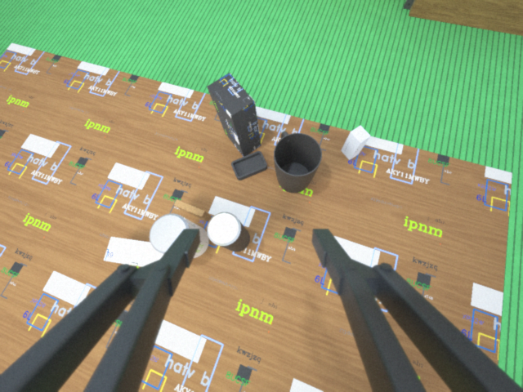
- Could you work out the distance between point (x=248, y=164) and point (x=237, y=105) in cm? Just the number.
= 15.5
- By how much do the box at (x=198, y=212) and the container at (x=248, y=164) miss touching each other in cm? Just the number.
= 9.9
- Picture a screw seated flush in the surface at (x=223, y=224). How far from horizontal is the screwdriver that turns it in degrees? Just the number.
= 90
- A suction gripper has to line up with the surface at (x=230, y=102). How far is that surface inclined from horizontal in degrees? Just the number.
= 0
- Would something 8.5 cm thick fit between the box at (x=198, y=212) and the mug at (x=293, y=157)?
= yes
